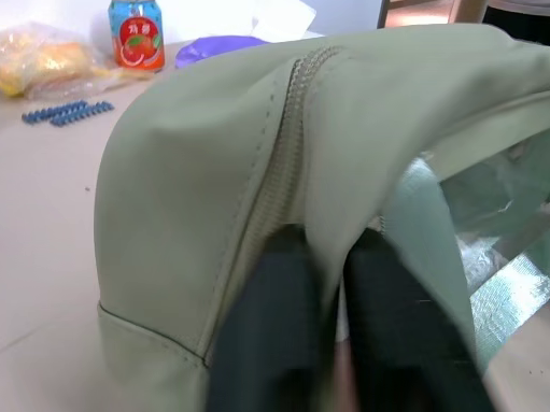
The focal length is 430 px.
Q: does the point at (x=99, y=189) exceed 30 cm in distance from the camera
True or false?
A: false
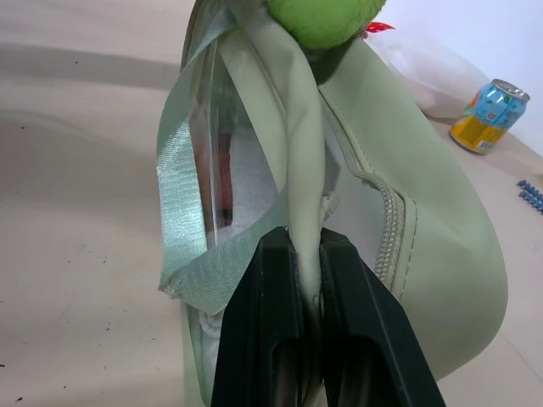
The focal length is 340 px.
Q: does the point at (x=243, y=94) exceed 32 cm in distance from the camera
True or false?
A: false
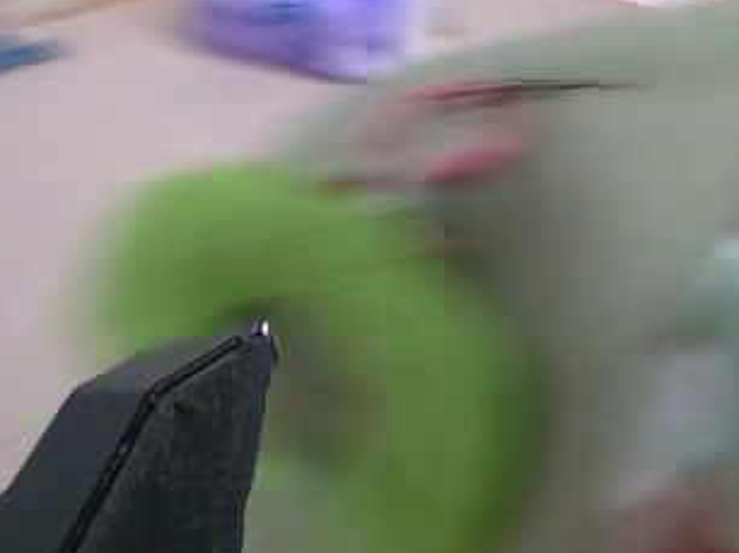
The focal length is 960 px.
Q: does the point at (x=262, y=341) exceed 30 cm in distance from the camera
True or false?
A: false
